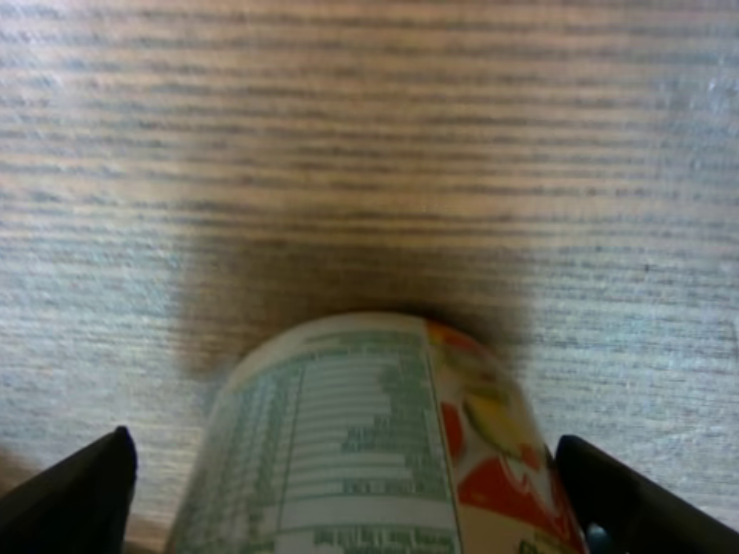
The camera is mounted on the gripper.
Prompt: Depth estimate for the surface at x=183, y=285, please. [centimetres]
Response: 9.5

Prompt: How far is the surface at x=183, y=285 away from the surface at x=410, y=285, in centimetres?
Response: 4.4

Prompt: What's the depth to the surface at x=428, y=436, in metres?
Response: 0.067

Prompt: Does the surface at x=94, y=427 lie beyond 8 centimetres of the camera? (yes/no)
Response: Yes

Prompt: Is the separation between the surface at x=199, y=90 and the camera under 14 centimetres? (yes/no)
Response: Yes

